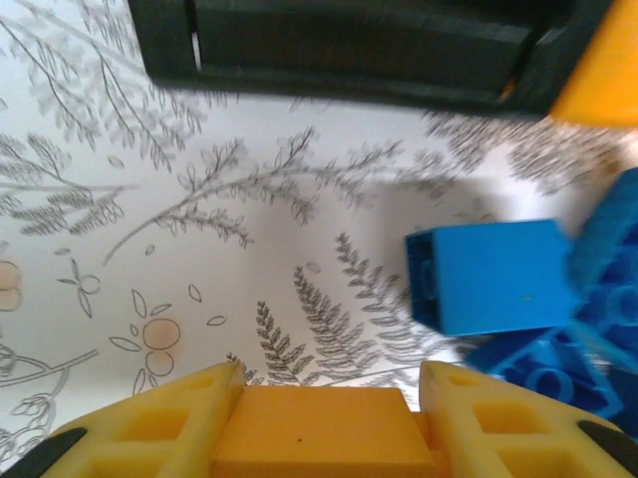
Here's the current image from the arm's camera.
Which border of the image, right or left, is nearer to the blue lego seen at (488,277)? right
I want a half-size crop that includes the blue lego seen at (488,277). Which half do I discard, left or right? left
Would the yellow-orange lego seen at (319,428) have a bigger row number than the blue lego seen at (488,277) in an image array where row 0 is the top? yes
